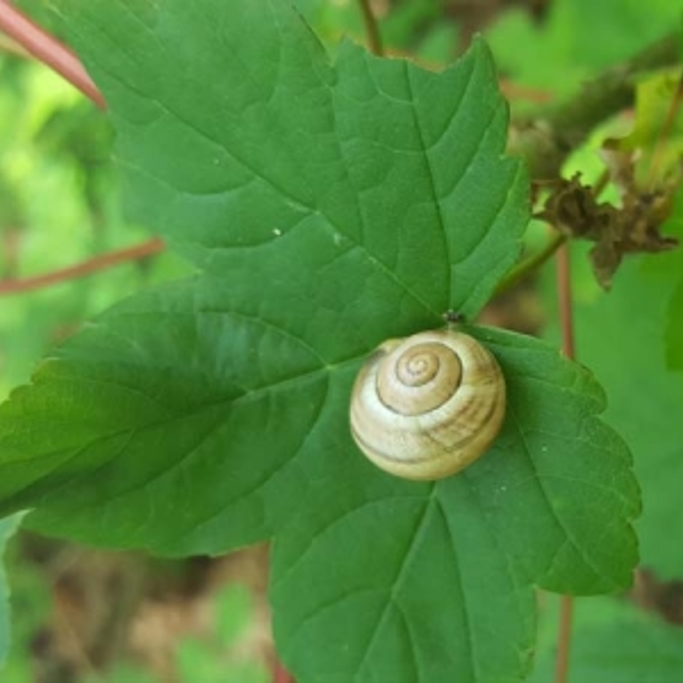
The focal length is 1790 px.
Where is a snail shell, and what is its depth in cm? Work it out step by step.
Pixel: (426, 404)
Endpoints: (358, 445), (497, 363)
Apparent size = √((497 − 358)² + (445 − 363)²) = 161 px
Real size ≈ 1.9 cm
Depth = focal length × real size ÷ apparent size = 1790 × 1.9 ÷ 161 = 21.1 cm
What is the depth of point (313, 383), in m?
0.218
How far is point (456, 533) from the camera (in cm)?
21.6
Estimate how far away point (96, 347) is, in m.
0.210
